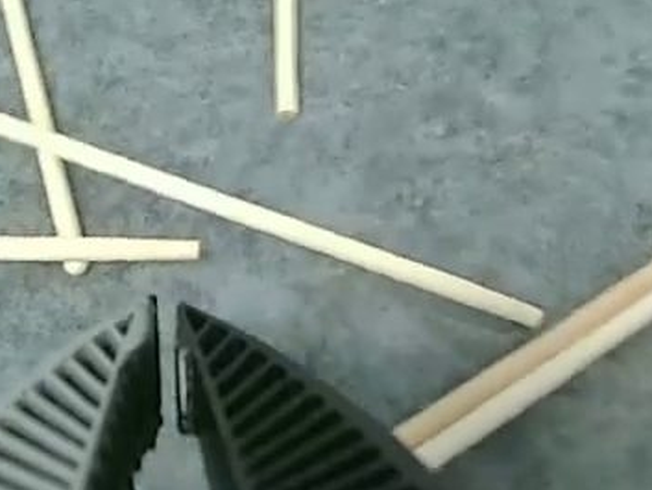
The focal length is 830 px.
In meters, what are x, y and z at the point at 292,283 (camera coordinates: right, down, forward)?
(-0.008, 0.009, 0.201)

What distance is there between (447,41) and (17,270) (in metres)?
0.135

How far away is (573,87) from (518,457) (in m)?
0.106

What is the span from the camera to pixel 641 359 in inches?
8.06

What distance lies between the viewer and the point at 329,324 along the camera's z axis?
19.8 cm

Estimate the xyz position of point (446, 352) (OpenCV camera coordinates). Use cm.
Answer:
(2.7, 2.4, 19.8)

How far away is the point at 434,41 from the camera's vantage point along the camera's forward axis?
0.241 metres

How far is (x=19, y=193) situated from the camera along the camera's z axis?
20.3 cm

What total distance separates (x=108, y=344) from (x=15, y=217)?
9.8 cm

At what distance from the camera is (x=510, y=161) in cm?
22.5

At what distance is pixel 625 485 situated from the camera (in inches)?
7.51

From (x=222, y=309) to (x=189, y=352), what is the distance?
2.98 inches

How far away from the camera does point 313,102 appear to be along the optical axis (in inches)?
8.91

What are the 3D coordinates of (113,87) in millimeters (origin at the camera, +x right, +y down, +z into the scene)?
(-58, -43, 220)

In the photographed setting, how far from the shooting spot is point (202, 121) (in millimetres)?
219

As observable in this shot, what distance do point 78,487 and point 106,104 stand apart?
0.486ft

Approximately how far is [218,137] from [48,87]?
0.160ft

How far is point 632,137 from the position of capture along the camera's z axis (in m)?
0.233
